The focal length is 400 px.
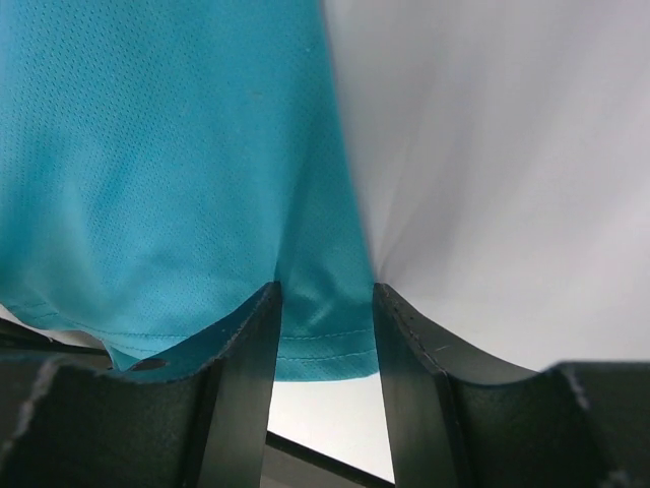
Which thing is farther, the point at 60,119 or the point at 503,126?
the point at 60,119

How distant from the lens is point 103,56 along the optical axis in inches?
5.33

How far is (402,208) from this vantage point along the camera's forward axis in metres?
0.144

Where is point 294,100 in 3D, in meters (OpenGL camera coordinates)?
(-0.012, 0.048, -0.132)

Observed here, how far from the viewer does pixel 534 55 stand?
11.2cm

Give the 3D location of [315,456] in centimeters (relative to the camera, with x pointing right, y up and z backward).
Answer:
(-0.9, -12.4, -23.0)

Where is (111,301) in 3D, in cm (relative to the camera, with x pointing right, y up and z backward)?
(-10.6, -2.8, -19.1)

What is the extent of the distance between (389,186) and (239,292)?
80 mm

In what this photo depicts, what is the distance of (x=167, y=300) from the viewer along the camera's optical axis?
18.3 cm

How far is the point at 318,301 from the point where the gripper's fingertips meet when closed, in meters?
0.018

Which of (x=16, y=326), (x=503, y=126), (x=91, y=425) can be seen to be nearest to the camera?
(x=91, y=425)

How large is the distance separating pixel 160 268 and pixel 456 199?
128mm

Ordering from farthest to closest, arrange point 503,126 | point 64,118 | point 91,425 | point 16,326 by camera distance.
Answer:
point 16,326 → point 64,118 → point 503,126 → point 91,425

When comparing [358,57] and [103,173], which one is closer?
[358,57]

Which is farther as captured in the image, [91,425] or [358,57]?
[358,57]

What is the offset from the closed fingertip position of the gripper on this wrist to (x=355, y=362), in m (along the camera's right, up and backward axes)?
(0.012, -0.036, -0.027)

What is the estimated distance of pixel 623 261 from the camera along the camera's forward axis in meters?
0.132

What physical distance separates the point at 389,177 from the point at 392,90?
2.9 cm

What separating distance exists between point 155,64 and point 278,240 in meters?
0.075

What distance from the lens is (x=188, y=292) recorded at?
0.179m

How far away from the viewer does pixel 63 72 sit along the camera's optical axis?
141 mm

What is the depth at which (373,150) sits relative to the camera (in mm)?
137

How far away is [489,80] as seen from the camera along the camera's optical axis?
0.388ft

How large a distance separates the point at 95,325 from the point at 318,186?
0.141 m

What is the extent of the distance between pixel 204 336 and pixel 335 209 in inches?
2.83

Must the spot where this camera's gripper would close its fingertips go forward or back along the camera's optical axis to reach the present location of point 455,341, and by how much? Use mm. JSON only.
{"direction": "back", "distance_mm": 58}

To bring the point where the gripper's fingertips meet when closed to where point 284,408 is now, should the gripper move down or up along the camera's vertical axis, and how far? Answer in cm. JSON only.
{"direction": "down", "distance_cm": 7.3}
